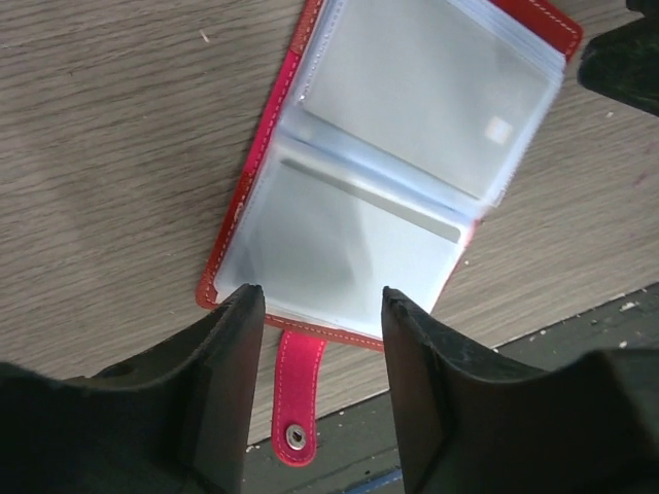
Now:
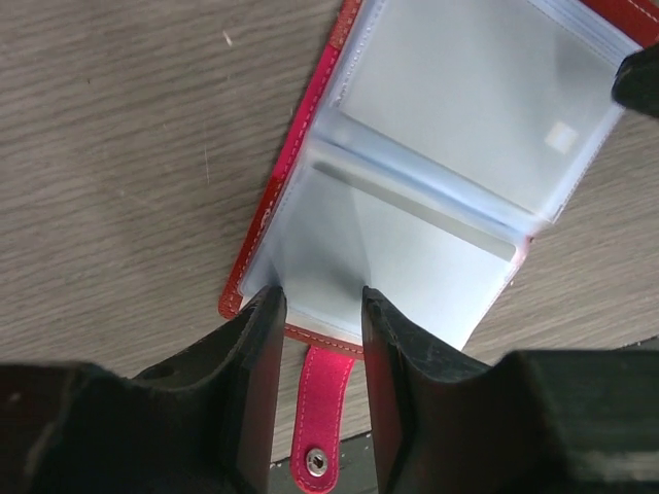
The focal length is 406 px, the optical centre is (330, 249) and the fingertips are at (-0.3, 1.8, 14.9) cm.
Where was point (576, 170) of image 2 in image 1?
[512, 159]
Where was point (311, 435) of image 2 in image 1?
[289, 413]
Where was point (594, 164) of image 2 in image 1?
[530, 153]
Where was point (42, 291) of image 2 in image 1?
[22, 279]
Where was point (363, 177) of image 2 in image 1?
[329, 171]
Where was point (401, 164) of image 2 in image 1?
[362, 157]
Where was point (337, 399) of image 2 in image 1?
[311, 379]
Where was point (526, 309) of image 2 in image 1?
[480, 286]
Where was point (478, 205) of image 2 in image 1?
[430, 193]
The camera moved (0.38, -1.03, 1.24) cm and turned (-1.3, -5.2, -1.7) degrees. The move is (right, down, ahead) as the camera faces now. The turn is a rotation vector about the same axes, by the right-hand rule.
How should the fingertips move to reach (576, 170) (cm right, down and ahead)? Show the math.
In image 1: (512, 159)
Lens distortion: small
With the camera's turn undone = (512, 159) rotated by (1.3, 5.2, 1.7) degrees = (562, 151)
Disparity in y = 151 - 170 = -19 px
Pixels from centre = 151 - 249 = -98 px
Depth = (focal length * move down - pixels from centre * move ahead) / disparity = (406 * (-1.03) - (-98) * 1.24) / (-19) = (-418.18 - (-121.52)) / (-19) = -296.66 / (-19) = 15.6 cm
Right of the camera ≈ 9.6 cm
Down from the camera ≈ -3.1 cm
From the fingertips = (right, down, depth) - fingertips = (9.6, -3.1, 15.6) - (-0.3, 1.8, 14.9) = (9.9, -4.9, 0.7) cm
Between the fingers? no
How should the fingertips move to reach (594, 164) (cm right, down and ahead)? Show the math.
In image 1: (530, 153)
Lens distortion: small
With the camera's turn undone = (530, 153) rotated by (1.3, 5.2, 1.7) degrees = (583, 145)
Disparity in y = 145 - 164 = -19 px
Pixels from centre = 145 - 249 = -104 px
Depth = (focal length * move down - pixels from centre * move ahead) / disparity = (406 * (-1.03) - (-104) * 1.24) / (-19) = (-418.18 - (-128.96)) / (-19) = -289.22 / (-19) = 15.2 cm
Right of the camera = (x - centre x) * depth / focal length = (594 - 330) * 15.2 / 406 = 9.9 cm
Down from the camera = (y - centre y) * depth / focal length = (164 - 249) * 15.2 / 406 = -3.2 cm
From the fingertips = (right, down, depth) - fingertips = (9.9, -3.2, 15.2) - (-0.3, 1.8, 14.9) = (10.2, -5.0, 0.3) cm
Between the fingers? no
